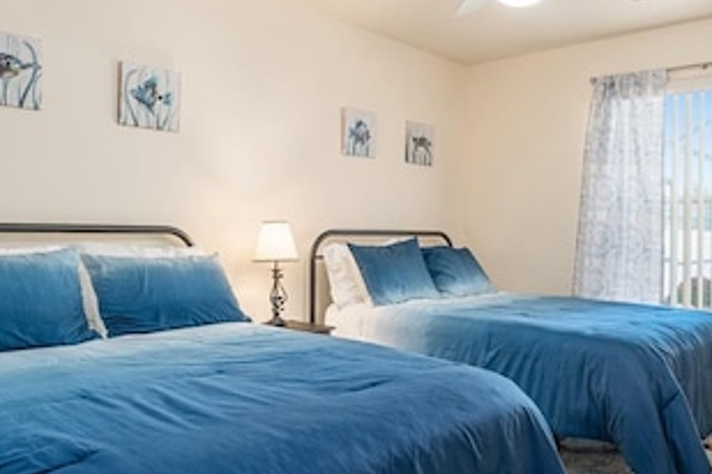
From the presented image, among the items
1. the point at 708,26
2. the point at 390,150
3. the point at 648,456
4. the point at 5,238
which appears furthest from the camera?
the point at 390,150

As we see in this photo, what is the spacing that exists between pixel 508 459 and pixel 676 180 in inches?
123

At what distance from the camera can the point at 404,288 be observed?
157 inches

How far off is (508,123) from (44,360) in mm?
3984

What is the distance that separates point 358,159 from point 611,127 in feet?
5.89

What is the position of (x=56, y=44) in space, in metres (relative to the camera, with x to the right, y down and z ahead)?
(-1.38, -0.90, 3.13)

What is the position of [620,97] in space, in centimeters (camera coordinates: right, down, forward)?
(186, -98, 446)

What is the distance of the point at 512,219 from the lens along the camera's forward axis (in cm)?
520

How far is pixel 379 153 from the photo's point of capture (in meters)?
4.75

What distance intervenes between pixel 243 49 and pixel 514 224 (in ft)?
8.34

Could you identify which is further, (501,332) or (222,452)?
(501,332)

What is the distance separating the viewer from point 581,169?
471 cm

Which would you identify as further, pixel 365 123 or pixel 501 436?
pixel 365 123

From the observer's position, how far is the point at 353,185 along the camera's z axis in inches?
181

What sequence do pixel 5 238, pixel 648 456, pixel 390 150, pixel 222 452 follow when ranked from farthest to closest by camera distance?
pixel 390 150 > pixel 5 238 > pixel 648 456 > pixel 222 452

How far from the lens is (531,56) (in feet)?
16.6

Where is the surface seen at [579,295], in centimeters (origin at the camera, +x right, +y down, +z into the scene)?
(160, 41, 458)

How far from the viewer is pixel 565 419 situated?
9.10ft

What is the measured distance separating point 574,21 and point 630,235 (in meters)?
1.50

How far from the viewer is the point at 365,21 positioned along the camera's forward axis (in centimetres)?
443

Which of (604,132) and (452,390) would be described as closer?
(452,390)

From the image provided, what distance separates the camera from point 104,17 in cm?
328

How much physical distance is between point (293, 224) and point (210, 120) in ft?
2.82
